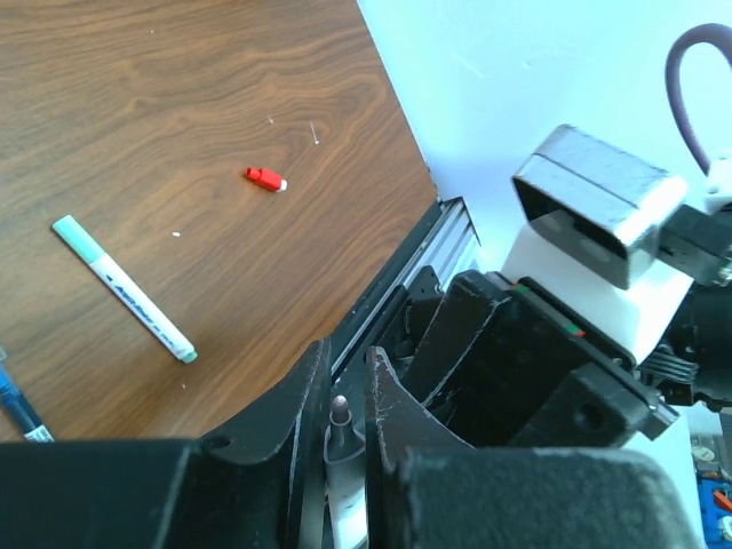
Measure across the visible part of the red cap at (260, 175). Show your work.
True span ≈ 3.9 cm
Endpoints: (247, 169), (285, 188)
Apparent span = sqrt((285 - 247)^2 + (188 - 169)^2) = 42 px
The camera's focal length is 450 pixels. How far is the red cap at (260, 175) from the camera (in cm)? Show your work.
Depth = focal length * true span / apparent span = 450 * 3.9 / 42 = 41.8 cm
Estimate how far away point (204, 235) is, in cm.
35.2
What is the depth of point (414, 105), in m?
0.710
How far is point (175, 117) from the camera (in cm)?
34.8
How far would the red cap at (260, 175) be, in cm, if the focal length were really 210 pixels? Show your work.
Depth = focal length * true span / apparent span = 210 * 3.9 / 42 = 19.5 cm
